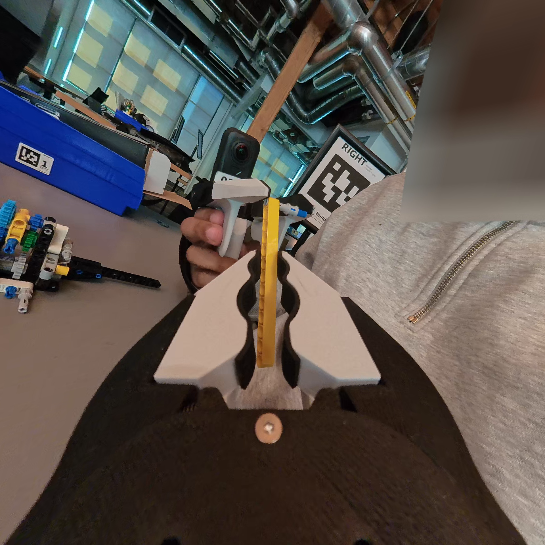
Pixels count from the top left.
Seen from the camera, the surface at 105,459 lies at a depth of 4.9 centimeters.
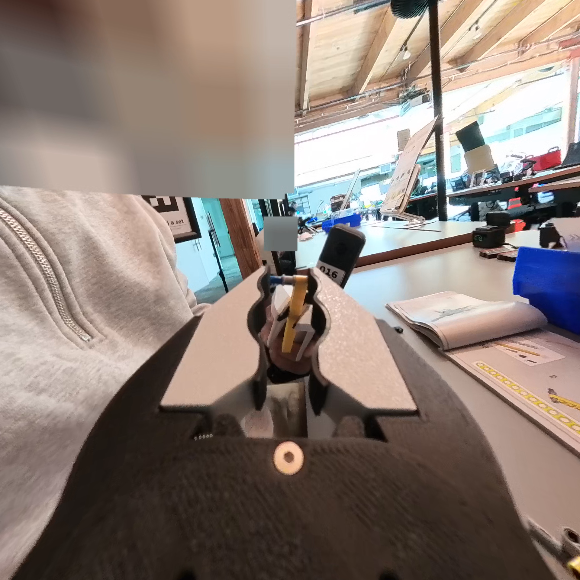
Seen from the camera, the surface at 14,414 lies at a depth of 10.9 centimeters.
